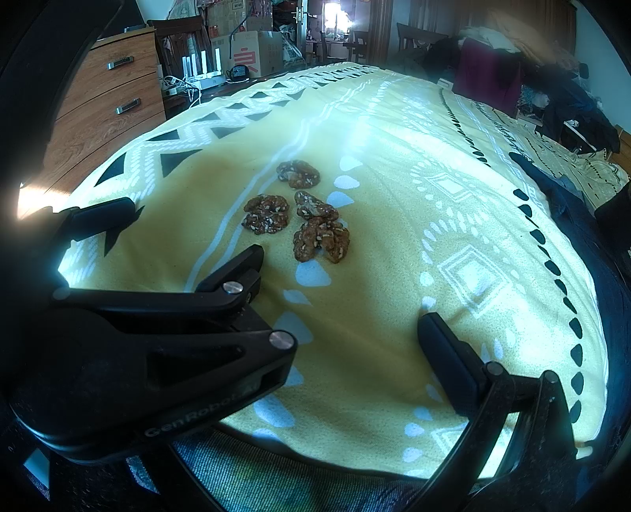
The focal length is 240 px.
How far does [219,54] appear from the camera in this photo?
189.4 centimetres

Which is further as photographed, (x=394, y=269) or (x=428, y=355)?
(x=394, y=269)

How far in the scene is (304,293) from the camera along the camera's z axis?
0.094 metres

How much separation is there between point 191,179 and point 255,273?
7.4 cm

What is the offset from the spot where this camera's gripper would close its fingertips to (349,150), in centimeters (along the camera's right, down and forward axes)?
(2.8, -11.5, 4.6)

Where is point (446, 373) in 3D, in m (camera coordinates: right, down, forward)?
(0.049, 0.045, 0.070)

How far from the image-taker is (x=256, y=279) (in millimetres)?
87

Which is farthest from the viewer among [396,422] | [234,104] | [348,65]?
[348,65]

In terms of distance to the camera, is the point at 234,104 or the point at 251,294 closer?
the point at 251,294

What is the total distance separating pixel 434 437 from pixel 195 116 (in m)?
0.308

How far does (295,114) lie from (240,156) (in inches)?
4.73

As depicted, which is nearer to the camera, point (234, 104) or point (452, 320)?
point (452, 320)

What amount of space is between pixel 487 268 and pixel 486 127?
52.8cm

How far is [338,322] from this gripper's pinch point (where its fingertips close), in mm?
44

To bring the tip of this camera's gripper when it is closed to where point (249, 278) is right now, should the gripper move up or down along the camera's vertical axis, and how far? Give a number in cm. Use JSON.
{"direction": "up", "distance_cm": 2.6}

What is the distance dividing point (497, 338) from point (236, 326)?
0.122 metres

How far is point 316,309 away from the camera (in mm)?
90

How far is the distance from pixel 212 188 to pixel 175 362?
9.6 centimetres

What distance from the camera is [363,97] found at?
0.330m

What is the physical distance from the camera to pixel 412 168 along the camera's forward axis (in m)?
0.175

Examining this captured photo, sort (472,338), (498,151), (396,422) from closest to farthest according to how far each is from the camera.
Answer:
(396,422) → (472,338) → (498,151)

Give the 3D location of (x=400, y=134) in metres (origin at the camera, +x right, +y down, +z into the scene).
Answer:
(0.094, -0.124, 0.223)

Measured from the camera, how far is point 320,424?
0.065 meters

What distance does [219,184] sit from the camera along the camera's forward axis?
0.403ft

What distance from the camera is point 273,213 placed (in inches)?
4.44

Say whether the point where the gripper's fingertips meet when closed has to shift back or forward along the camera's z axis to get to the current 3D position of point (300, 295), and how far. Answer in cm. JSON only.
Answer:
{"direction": "back", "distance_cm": 3.6}

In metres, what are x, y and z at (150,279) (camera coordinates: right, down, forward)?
(-0.068, 0.012, 0.086)
